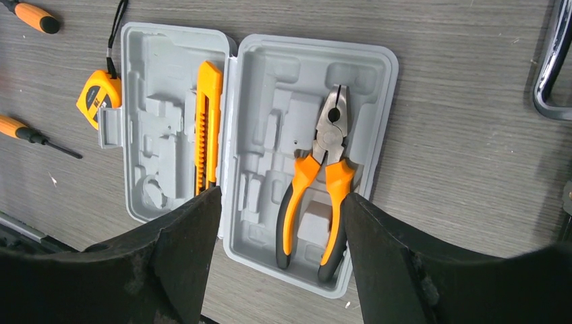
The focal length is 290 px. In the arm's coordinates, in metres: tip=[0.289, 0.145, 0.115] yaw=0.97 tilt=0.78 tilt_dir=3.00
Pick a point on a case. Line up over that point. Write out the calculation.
Case: at (270, 88)
Spot straight below the gripper: (326, 165)
Gap right in the image ≈ -0.054 m
Gap up in the image ≈ 0.058 m
Image right, in the arm's axes = (cos(yaw), sin(yaw)) = (cos(0.97), sin(0.97)) = (0.565, 0.825)
Image up, in the arm's axes = (-sin(yaw), cos(yaw)) = (-0.825, 0.565)
Move = gap right × image right + gap up × image up = -0.054 × (0.565, 0.825) + 0.058 × (-0.825, 0.565) = (-0.078, -0.012) m
New position = tip + move = (0.289, 0.145) + (-0.078, -0.012) = (0.211, 0.133) m
Length of the move = √((-0.078)² + (-0.012)²) = 0.079 m
Lined up to begin with (within 0.02 m)? 0.079 ≥ 0.02, so no
